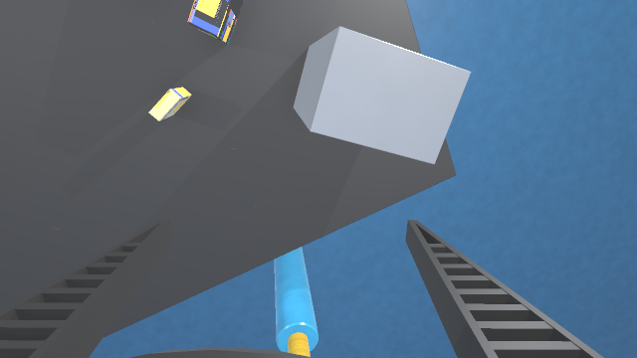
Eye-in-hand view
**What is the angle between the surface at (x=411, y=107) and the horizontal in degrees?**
0

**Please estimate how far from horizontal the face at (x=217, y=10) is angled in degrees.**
0

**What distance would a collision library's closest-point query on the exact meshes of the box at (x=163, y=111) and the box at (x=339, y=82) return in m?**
0.165

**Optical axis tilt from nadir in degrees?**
20

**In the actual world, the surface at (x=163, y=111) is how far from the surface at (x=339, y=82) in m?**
0.277

